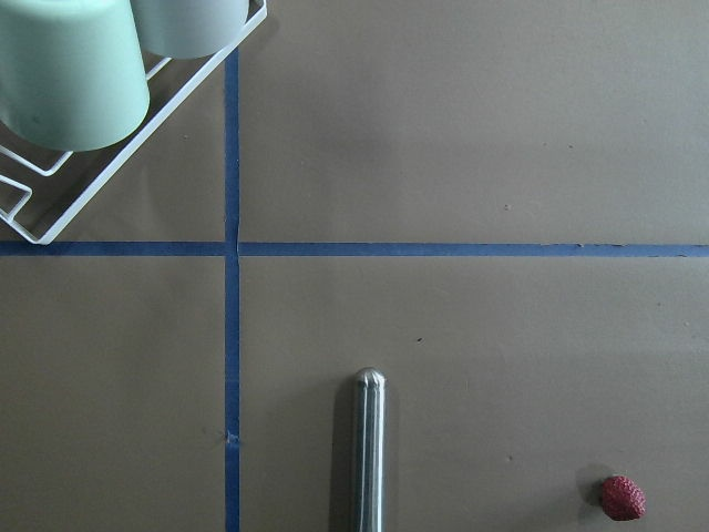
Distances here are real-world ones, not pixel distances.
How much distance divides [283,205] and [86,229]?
0.438 ft

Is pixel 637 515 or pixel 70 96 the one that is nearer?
pixel 70 96

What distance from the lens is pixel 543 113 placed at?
399mm

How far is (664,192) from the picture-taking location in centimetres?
41.2

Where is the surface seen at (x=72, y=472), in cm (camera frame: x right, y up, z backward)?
(-19.0, -13.7, -34.6)

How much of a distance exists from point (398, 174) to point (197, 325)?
0.591ft

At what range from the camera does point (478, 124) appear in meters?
0.39

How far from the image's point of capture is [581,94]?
403mm

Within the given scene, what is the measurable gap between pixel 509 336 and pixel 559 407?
0.07 meters

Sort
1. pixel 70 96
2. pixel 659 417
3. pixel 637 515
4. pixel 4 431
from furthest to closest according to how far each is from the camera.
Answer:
1. pixel 659 417
2. pixel 637 515
3. pixel 4 431
4. pixel 70 96

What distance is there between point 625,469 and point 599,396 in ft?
0.20

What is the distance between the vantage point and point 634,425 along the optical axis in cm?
40.5

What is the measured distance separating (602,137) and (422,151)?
0.15m

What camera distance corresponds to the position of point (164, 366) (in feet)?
1.17

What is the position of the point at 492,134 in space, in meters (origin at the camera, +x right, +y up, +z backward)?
(0.105, 0.102, -0.392)

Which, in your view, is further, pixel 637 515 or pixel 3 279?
pixel 637 515

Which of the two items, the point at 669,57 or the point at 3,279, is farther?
the point at 669,57

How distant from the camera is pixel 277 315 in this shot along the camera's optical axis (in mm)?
368

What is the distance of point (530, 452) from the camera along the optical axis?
15.45 inches

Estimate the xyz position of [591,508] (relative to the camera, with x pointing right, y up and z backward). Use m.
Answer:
(0.183, -0.186, -0.399)

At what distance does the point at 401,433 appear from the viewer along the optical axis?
0.38 meters

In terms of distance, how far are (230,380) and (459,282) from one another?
18.1 centimetres

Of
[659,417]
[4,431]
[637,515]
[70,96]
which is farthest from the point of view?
[659,417]
